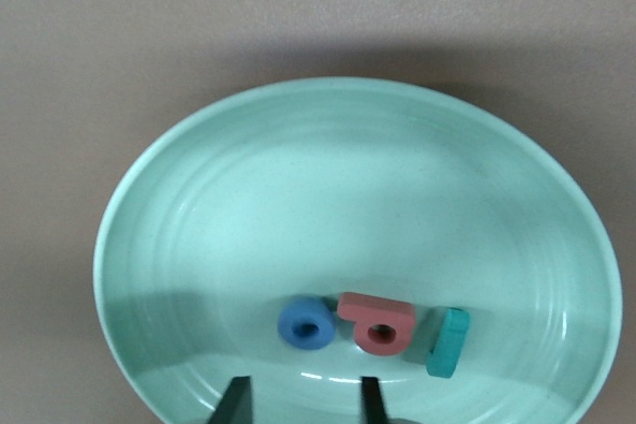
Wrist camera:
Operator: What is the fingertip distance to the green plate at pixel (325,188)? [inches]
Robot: 3.3
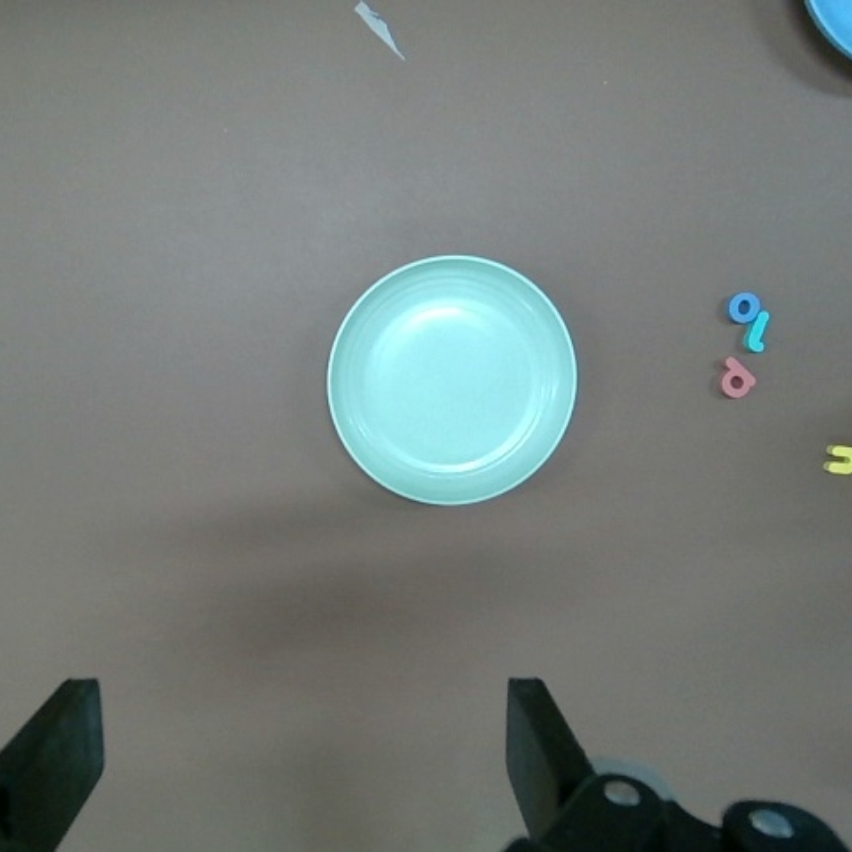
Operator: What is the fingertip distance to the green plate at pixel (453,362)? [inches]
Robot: 16.7
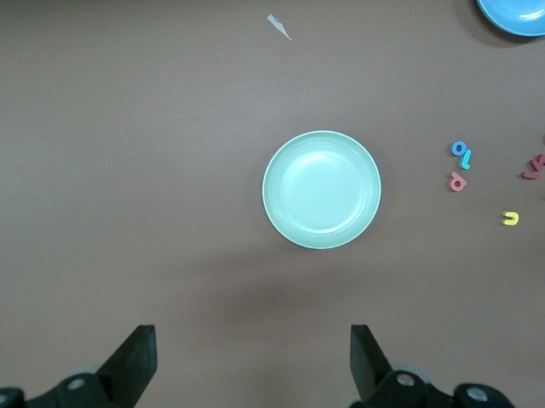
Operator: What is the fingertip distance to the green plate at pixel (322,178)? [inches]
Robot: 16.7
